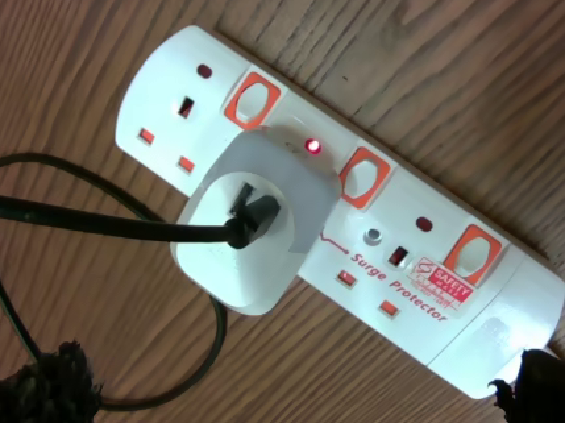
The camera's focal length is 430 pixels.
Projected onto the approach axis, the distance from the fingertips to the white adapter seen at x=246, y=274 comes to 61 mm.
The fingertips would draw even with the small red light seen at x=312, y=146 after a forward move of 97 mm.
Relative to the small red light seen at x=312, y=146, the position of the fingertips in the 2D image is lower.
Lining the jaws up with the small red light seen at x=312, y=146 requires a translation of 0 mm to the right and 23 mm up.
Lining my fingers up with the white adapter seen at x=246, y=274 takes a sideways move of 24 mm to the left.
